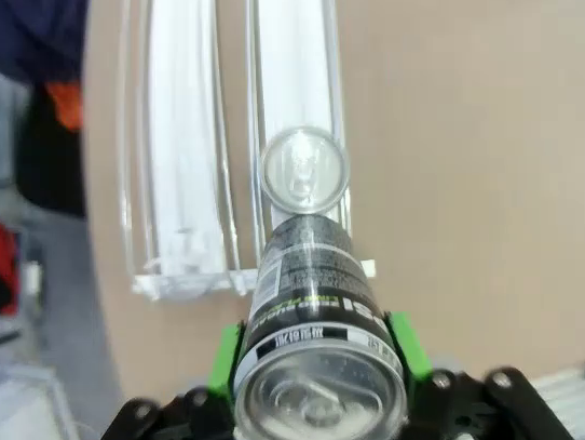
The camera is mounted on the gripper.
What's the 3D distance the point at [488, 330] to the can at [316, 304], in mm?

354mm

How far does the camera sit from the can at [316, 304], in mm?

120mm

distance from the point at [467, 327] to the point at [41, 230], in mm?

1513mm

